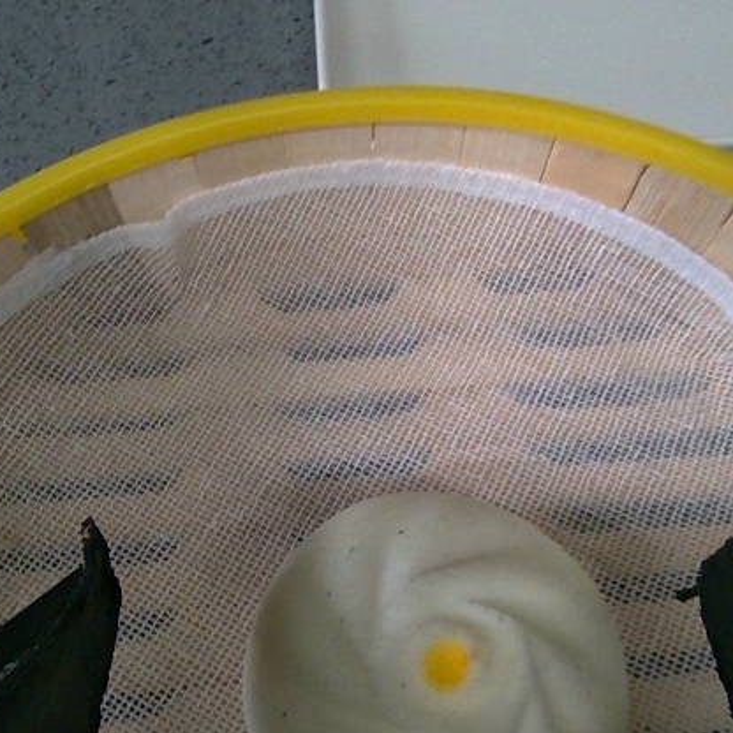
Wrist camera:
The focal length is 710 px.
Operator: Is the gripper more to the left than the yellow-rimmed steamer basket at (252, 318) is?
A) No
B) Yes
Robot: A
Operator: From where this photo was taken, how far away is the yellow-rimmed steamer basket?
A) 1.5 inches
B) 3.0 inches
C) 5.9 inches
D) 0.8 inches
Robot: C
